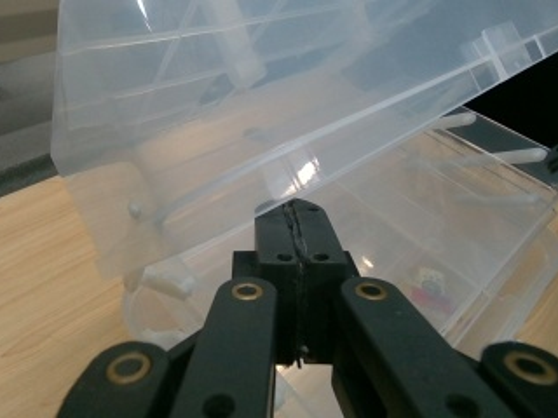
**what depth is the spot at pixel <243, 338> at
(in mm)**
roughly 61 mm

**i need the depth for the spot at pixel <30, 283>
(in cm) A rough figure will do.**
roughly 33 cm

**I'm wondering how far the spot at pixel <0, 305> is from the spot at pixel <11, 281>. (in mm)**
roughly 26 mm

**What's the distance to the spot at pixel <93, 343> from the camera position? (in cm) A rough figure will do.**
roughly 30 cm

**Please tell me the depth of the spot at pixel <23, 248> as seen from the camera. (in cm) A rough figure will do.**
roughly 35 cm

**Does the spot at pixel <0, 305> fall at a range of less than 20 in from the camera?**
yes

